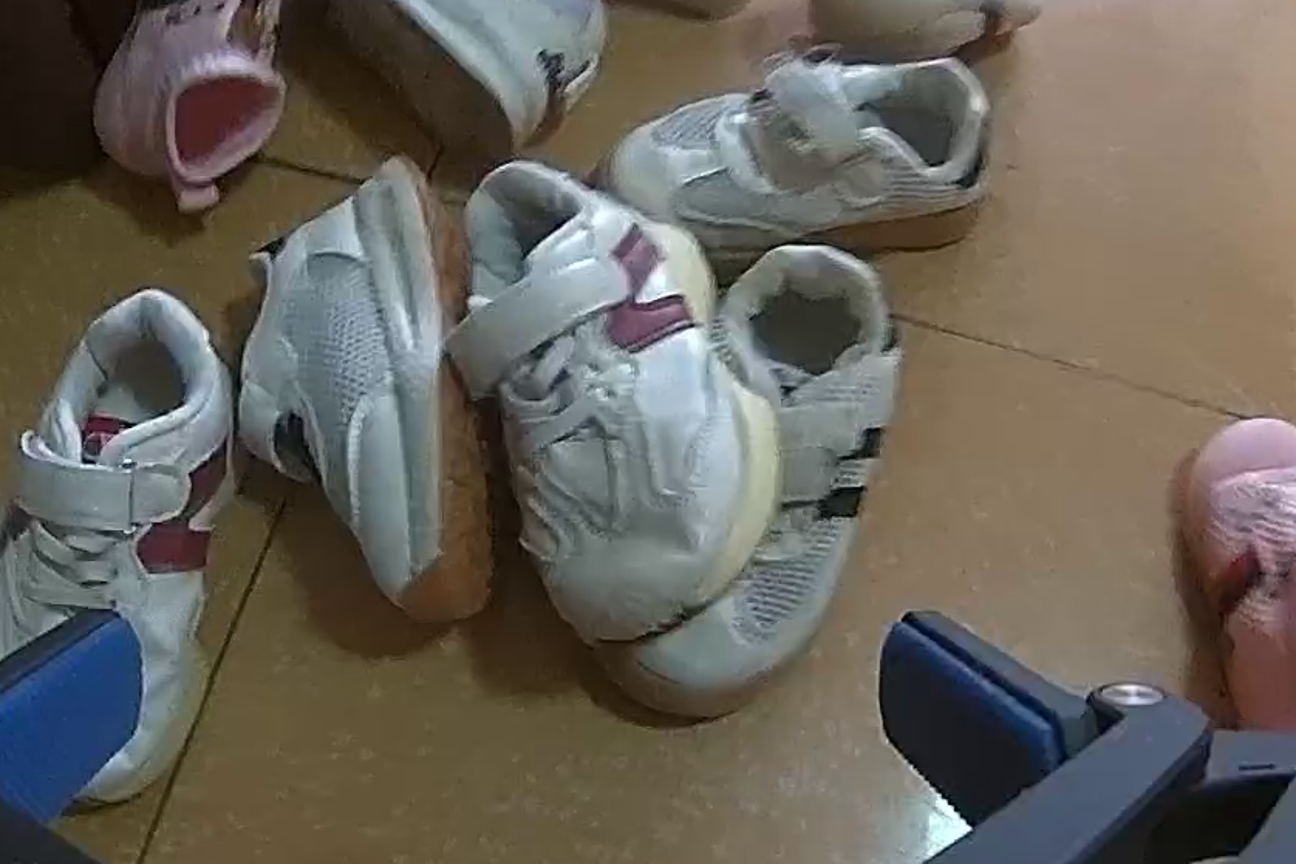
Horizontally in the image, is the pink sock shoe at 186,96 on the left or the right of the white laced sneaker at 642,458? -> left
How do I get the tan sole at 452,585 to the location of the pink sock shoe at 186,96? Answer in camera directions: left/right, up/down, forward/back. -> 106 millimetres to the left, then 165 millimetres up, then 85 millimetres forward
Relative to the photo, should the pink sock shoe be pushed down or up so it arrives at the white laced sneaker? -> down
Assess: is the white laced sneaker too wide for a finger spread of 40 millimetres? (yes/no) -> yes
